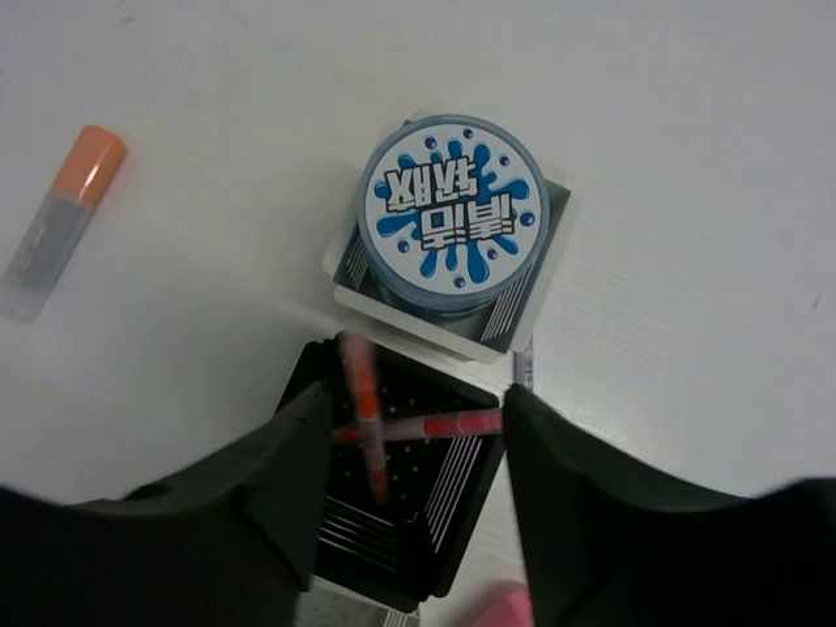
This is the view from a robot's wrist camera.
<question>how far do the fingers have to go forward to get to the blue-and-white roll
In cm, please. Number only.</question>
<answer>5.5</answer>
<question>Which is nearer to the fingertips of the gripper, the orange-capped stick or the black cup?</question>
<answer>black cup</answer>
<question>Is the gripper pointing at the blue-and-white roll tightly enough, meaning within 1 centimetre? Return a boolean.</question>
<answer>false</answer>
